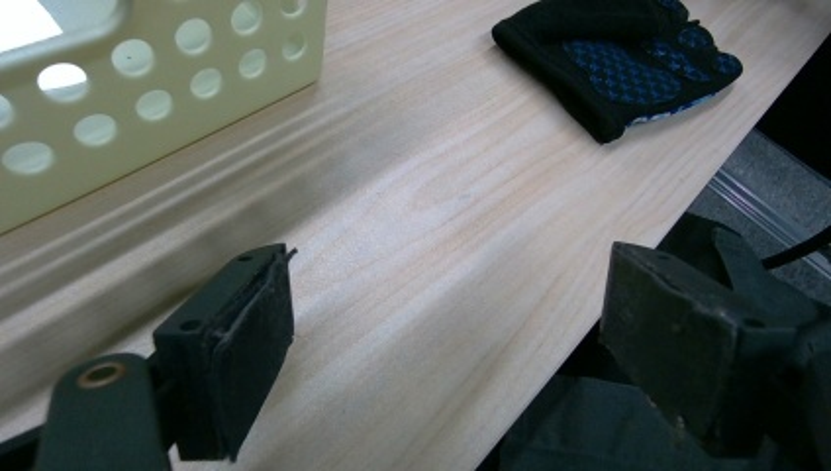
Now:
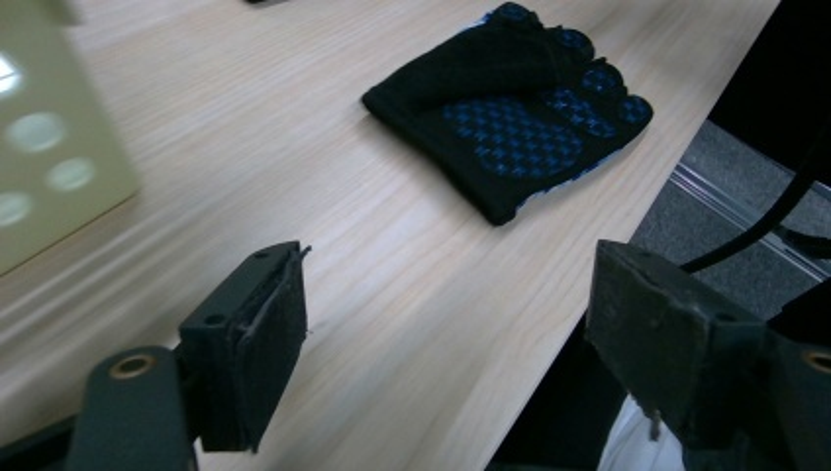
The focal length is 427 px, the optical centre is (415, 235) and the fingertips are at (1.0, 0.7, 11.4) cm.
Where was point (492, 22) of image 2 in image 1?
out of view
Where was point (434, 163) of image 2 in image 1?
[549, 90]
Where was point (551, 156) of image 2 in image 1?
[654, 90]
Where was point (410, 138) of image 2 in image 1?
[531, 66]
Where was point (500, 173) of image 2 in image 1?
[611, 98]
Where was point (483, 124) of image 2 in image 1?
[595, 59]
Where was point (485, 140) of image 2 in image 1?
[597, 71]
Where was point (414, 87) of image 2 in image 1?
[539, 21]
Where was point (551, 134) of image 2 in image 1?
[653, 74]
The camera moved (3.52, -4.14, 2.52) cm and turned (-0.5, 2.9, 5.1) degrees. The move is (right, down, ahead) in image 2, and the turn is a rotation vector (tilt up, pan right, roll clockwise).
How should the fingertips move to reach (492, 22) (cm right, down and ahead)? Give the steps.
Same point in image 1: out of view, so can't triangulate
Estimated depth ~ 19.5 cm
Right of the camera = (x - centre x) * depth / focal length = (492 - 415) * 19.5 / 427 = 3.5 cm
Down from the camera = (y - centre y) * depth / focal length = (22 - 235) * 19.5 / 427 = -9.7 cm
Offset = (right, down, depth) - fingertips = (3.5, -9.7, 19.5) - (1.0, 0.7, 11.4) = (2.5, -10.4, 8.1) cm
Would closing now pinch that exact spot? no
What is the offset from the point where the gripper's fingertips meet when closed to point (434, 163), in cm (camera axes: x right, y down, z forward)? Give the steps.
Same point in image 1: (549, 90)
Lens distortion: small
Corrected for the turn = (549, 90) rotated by (0.5, -2.9, -5.1) degrees = (513, 78)
Parallax in y = 78 - 163 = -85 px
Pixels from centre = 78 - 235 = -157 px
Depth = (focal length * move down - pixels from centre * move ahead) / parallax = (427 * (-4.14) - (-157) * 2.52) / (-85) = (-1767.78 - (-395.64)) / (-85) = -1372.14 / (-85) = 16.1 cm
Right of the camera = (x - centre x) * depth / focal length = (434 - 415) * 16.1 / 427 = 0.7 cm
Down from the camera = (y - centre y) * depth / focal length = (163 - 235) * 16.1 / 427 = -2.7 cm
Offset = (right, down, depth) - fingertips = (0.7, -2.7, 16.1) - (1.0, 0.7, 11.4) = (-0.3, -3.4, 4.7) cm
Would closing now pinch that exact spot? no
